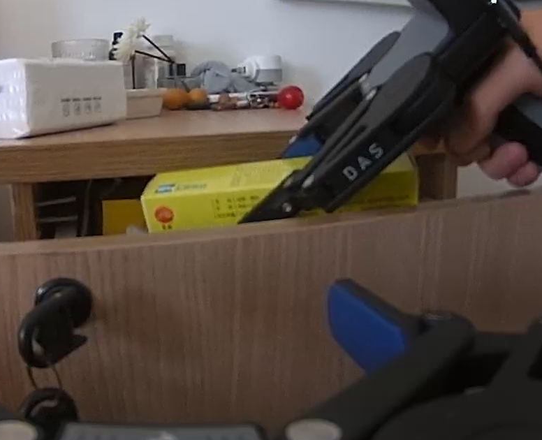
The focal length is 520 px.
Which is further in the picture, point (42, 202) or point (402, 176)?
point (42, 202)

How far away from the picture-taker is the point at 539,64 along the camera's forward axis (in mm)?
222

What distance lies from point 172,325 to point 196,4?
2.135ft

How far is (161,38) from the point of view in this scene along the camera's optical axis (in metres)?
0.688

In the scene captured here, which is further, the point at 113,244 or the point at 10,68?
the point at 10,68

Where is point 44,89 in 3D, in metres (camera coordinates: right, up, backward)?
(-0.160, 0.093, -0.335)

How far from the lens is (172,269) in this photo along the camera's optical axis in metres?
0.203

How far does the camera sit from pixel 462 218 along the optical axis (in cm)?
25.1

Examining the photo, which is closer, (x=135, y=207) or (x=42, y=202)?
(x=42, y=202)

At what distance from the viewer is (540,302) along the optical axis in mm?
294

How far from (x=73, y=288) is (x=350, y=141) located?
0.136 metres

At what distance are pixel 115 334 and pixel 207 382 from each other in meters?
0.048

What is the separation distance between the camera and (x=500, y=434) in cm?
6.5

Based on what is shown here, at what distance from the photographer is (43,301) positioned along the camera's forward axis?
16.9 centimetres

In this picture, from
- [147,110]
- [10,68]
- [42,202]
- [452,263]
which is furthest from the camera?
[147,110]

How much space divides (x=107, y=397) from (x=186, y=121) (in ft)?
0.954

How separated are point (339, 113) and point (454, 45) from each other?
0.094 m

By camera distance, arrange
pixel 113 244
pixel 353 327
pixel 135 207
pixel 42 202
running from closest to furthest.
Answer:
pixel 353 327
pixel 113 244
pixel 42 202
pixel 135 207

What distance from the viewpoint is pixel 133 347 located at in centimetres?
20.6

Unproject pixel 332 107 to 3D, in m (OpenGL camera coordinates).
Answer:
(0.037, 0.065, -0.296)

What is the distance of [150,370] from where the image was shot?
211 millimetres

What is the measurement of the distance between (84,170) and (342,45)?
0.645 meters

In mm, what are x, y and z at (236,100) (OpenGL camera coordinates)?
(-41, 145, -622)
